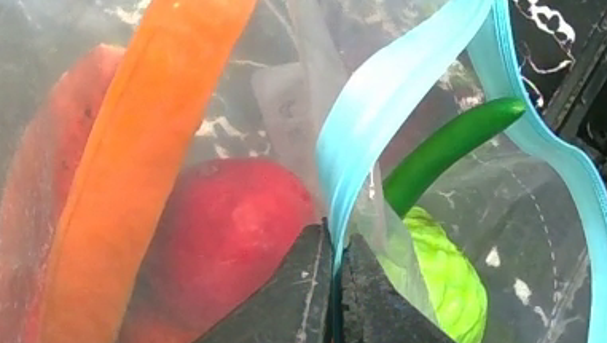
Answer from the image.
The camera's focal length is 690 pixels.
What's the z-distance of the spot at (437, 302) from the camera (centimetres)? Approximately 23.8 centimetres.
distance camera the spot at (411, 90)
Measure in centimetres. Approximately 13.5 centimetres.
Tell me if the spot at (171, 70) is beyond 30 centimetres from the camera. No.
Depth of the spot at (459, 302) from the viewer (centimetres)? Approximately 24.3 centimetres.
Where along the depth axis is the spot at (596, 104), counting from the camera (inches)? Approximately 19.7 inches.
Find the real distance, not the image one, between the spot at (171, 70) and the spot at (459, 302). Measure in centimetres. Approximately 13.4 centimetres.
